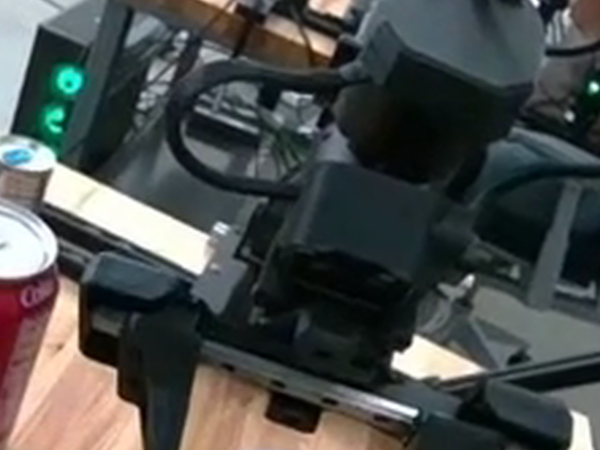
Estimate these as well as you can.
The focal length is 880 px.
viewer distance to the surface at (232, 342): 33.1 centimetres
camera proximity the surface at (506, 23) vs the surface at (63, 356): The surface at (506, 23)
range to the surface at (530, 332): 278.2 centimetres
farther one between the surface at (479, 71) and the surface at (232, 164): The surface at (232, 164)
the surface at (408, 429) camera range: 33.6 centimetres
